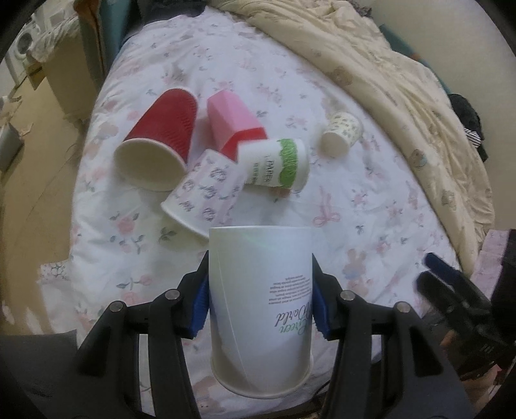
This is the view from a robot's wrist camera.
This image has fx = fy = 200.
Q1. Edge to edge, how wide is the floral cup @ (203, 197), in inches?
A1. 2.9 inches

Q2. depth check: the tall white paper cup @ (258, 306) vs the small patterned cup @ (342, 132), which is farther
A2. the small patterned cup

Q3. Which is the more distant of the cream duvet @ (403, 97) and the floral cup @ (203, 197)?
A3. the cream duvet

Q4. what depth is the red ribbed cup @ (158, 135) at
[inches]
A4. 6.5 inches

